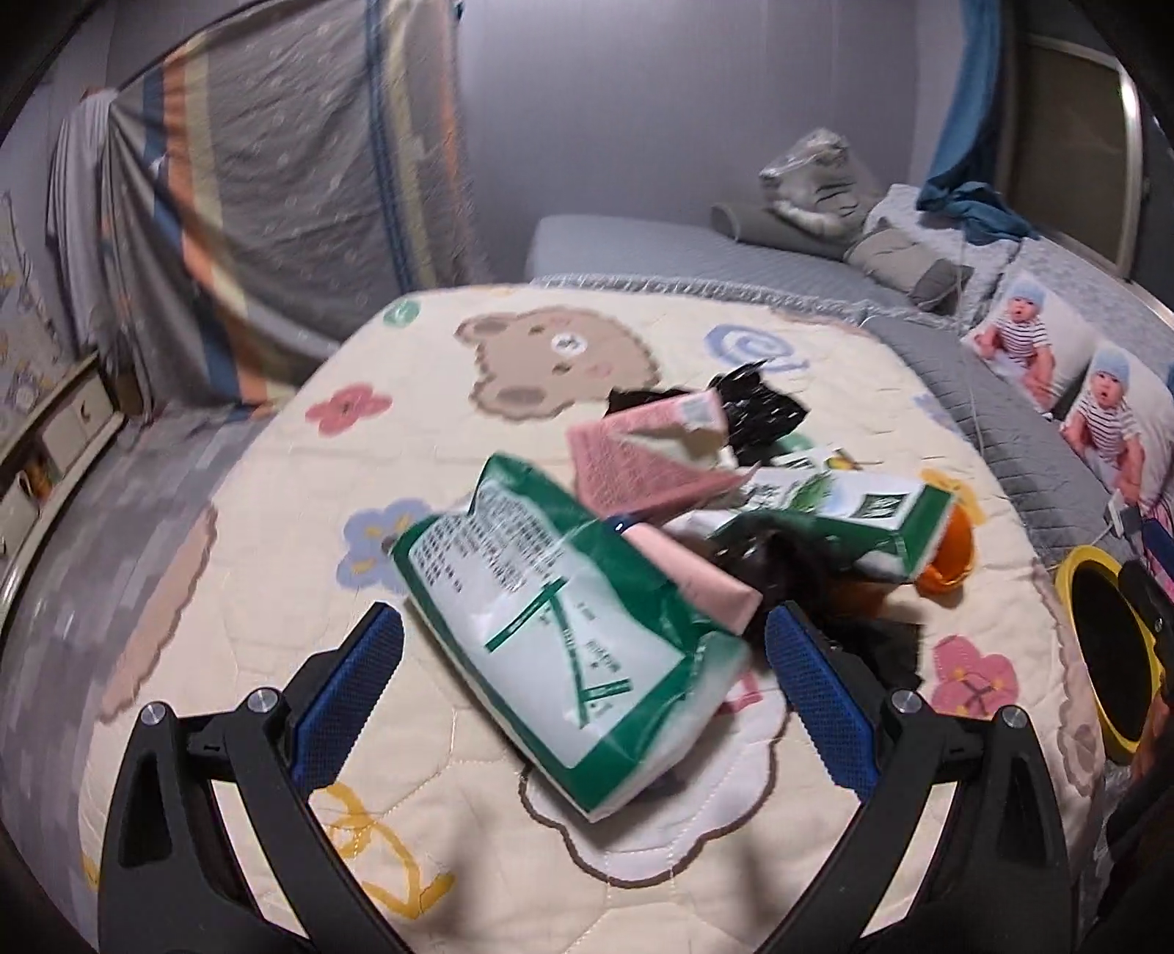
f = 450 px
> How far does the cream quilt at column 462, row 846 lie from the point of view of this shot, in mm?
134
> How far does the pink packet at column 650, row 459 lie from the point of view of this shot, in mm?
264
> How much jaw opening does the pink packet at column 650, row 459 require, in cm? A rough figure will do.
7
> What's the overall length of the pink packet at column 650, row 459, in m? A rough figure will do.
0.09
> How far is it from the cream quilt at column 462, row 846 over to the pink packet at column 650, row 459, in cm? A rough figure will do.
23
